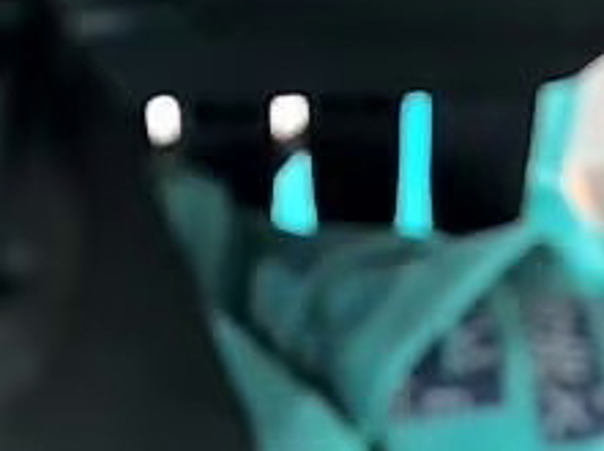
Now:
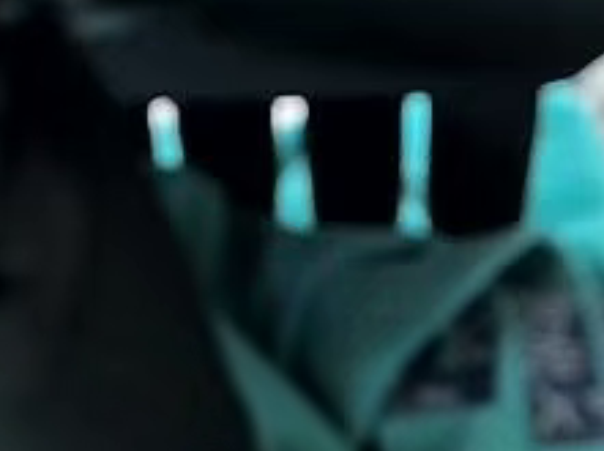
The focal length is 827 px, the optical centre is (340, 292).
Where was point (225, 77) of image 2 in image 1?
on the gripper
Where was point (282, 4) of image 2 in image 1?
on the gripper
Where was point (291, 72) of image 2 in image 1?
on the gripper
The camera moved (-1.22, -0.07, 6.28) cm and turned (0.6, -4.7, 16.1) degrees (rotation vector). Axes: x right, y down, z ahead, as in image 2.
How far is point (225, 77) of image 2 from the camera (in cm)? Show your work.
Match in image 1: it moves with the camera, so can't triangulate
Depth by eye ≈ 7.0 cm
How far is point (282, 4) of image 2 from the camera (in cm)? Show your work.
Match in image 1: it moves with the camera, so can't triangulate
Depth by eye ≈ 6.0 cm
